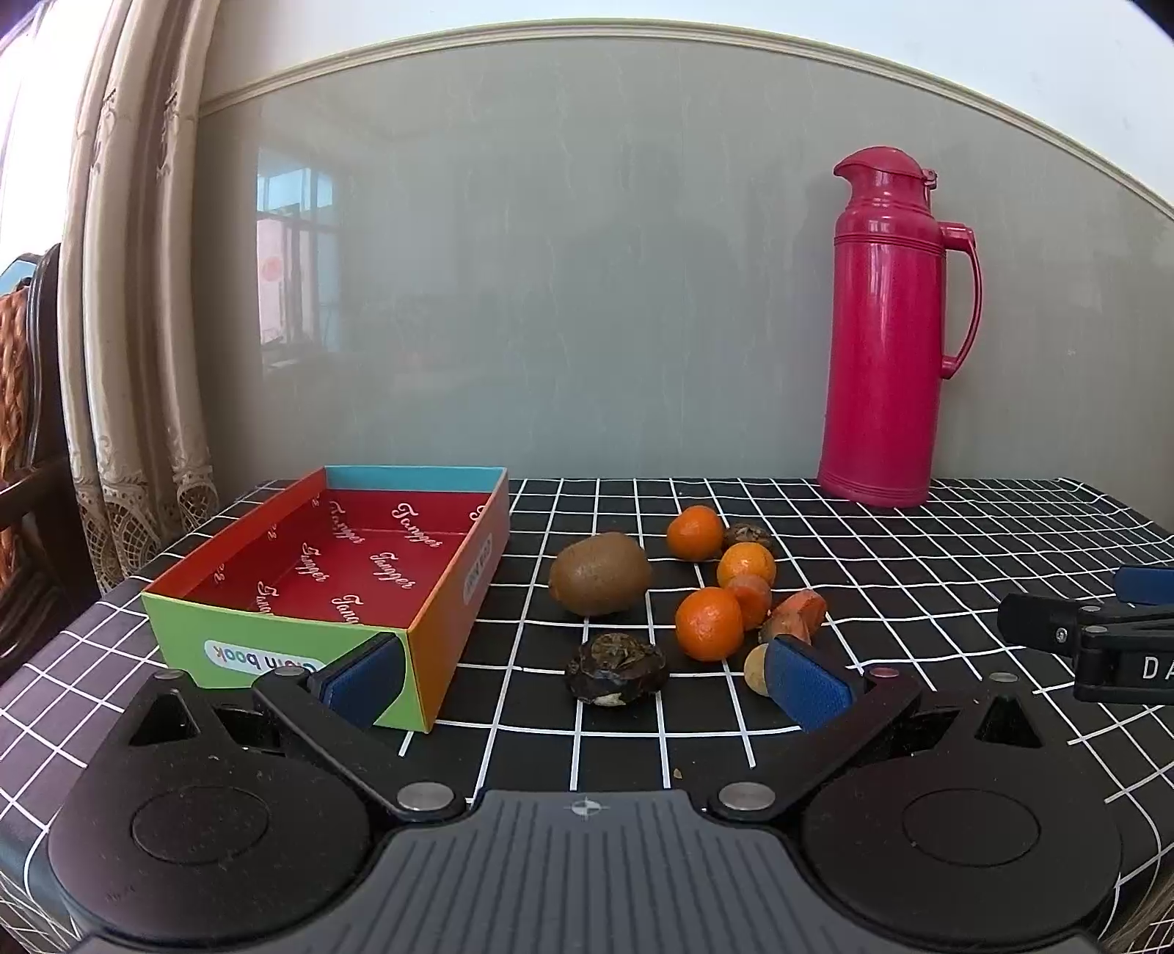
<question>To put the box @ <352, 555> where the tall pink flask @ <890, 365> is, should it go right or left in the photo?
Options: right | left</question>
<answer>right</answer>
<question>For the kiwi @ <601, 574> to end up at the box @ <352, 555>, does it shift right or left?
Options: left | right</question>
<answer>left</answer>
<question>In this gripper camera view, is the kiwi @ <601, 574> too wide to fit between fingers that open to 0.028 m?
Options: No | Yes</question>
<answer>Yes</answer>
